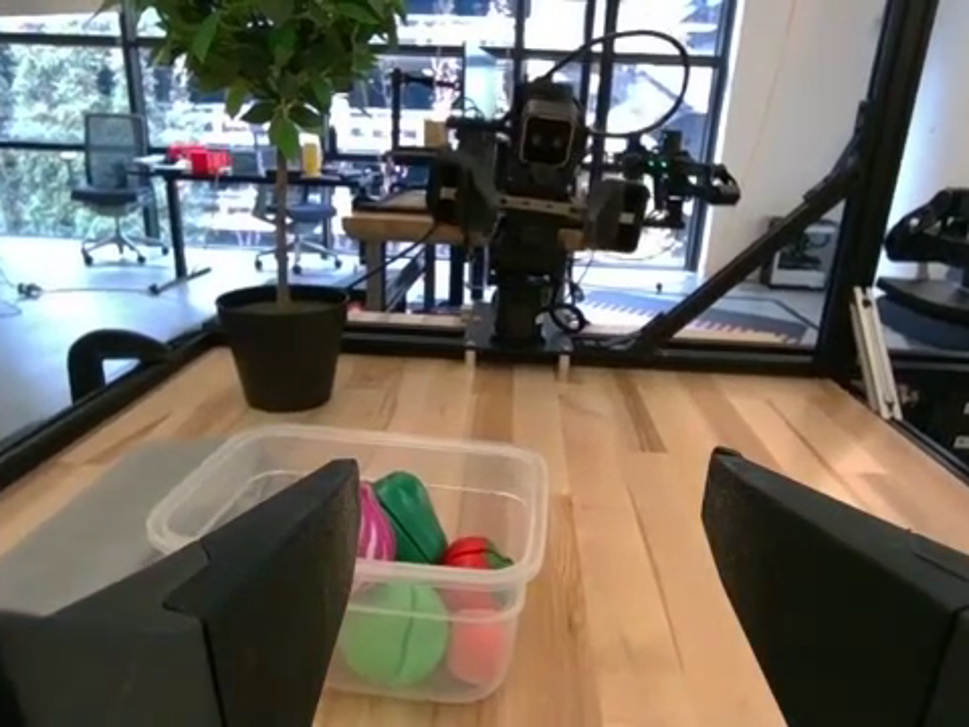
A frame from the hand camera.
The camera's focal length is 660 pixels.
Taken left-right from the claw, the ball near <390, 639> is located 4cm to the left.
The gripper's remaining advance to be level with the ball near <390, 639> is 13cm.
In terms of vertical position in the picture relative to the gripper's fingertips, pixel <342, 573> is further down.
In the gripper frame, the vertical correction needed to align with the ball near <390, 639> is 15cm down.
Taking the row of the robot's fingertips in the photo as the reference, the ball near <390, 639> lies below it.
